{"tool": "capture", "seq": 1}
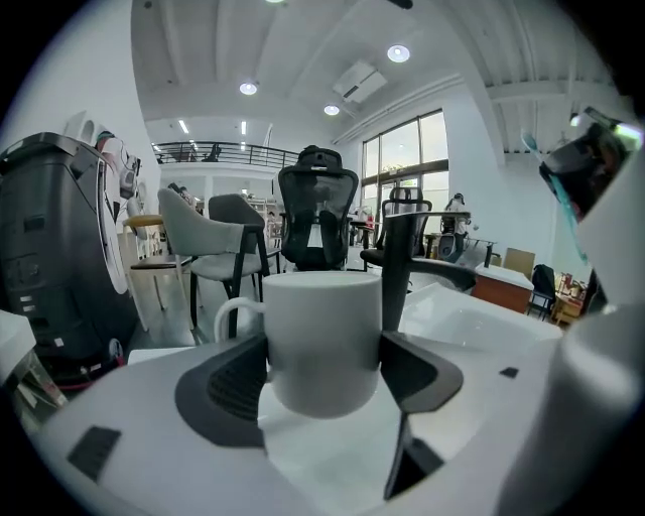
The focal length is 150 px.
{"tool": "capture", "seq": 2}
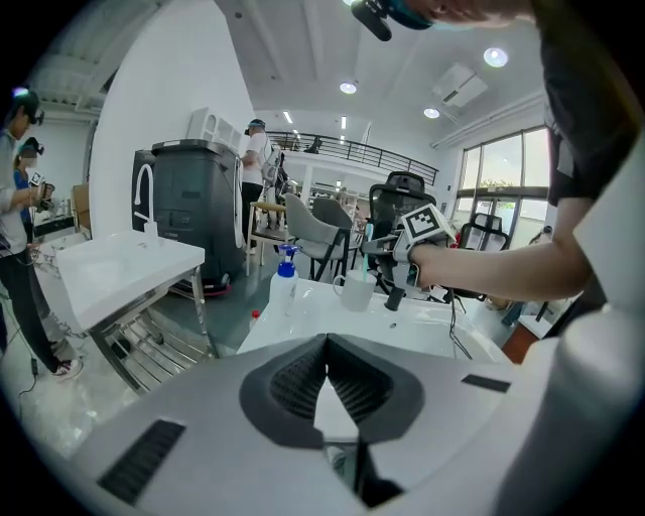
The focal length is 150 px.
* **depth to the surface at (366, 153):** 5.01 metres
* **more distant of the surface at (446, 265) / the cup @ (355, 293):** the cup @ (355, 293)
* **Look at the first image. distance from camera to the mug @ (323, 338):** 0.08 metres
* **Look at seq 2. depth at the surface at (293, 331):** 0.30 metres
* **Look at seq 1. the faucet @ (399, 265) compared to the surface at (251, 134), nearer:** the faucet @ (399, 265)
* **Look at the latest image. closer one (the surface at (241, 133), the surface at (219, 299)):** the surface at (219, 299)
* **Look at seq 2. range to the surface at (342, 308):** 0.40 metres
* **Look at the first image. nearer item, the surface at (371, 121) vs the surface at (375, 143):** the surface at (371, 121)
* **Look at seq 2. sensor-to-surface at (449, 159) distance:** 3.98 metres
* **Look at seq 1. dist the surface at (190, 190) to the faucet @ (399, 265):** 6.46 metres
